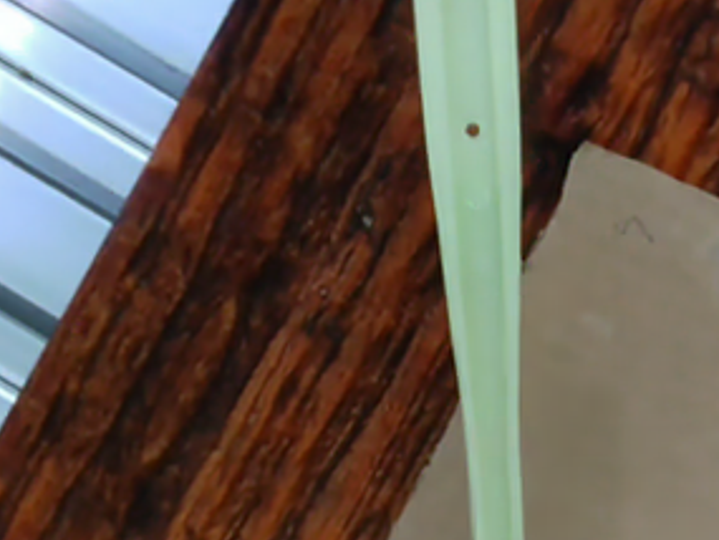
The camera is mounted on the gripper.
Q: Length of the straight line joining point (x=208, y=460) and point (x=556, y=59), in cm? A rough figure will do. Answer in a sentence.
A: From point (x=208, y=460) to point (x=556, y=59) it is 15 cm.
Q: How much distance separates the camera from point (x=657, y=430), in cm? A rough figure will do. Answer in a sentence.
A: The distance between the lens and point (x=657, y=430) is 30 cm.
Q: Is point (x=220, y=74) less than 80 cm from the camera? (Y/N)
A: Y
